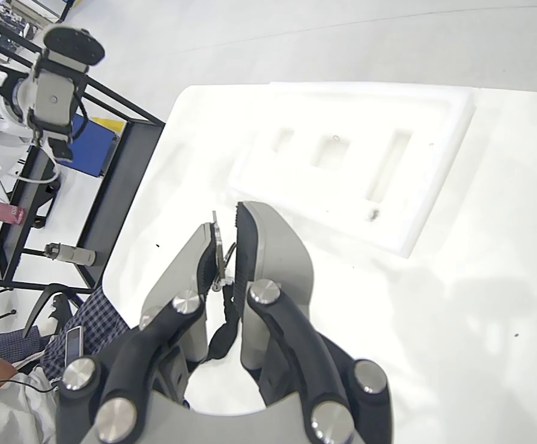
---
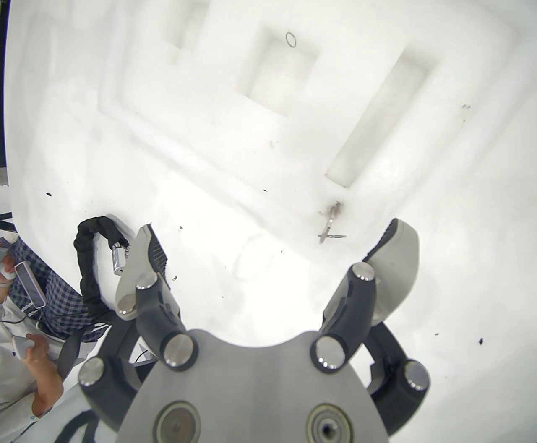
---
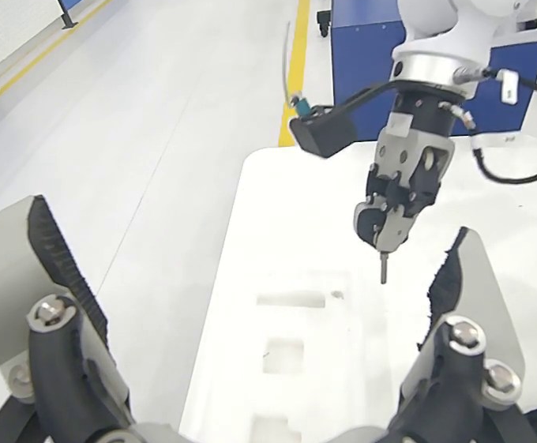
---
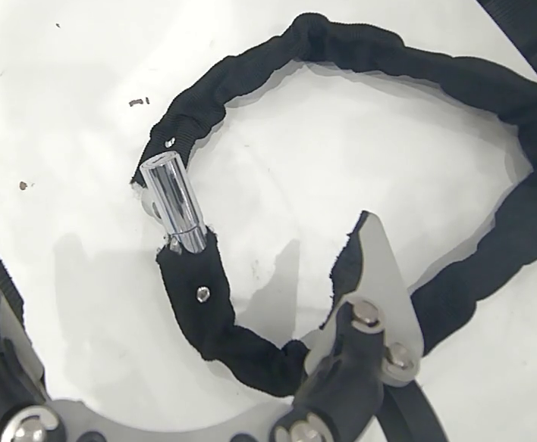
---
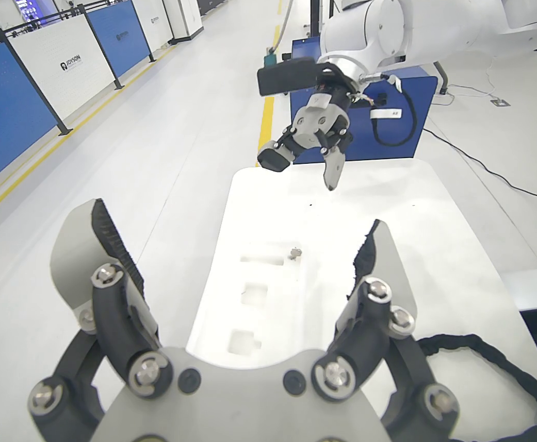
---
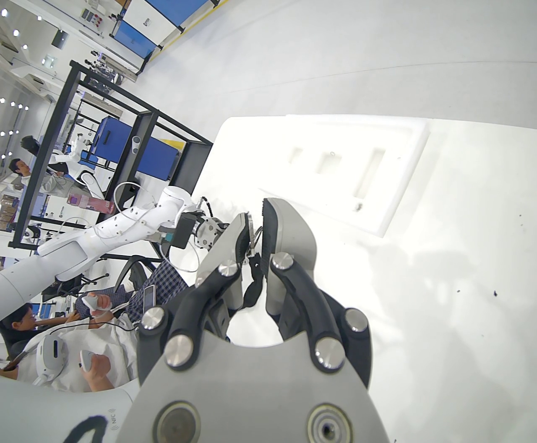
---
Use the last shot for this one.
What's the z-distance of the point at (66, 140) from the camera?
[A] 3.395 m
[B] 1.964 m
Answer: [A]
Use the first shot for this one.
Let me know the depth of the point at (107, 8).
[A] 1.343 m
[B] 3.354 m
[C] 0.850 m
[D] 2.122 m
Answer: [B]
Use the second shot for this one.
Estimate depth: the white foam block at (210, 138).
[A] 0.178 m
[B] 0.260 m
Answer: [A]
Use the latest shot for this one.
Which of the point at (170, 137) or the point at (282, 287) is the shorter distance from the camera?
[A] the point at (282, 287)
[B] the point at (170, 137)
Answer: [A]
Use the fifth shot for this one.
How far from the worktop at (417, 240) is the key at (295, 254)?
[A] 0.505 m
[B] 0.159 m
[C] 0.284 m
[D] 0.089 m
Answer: [C]
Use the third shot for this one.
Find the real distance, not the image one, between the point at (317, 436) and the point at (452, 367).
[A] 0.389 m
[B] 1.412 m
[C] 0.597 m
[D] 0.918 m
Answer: [A]
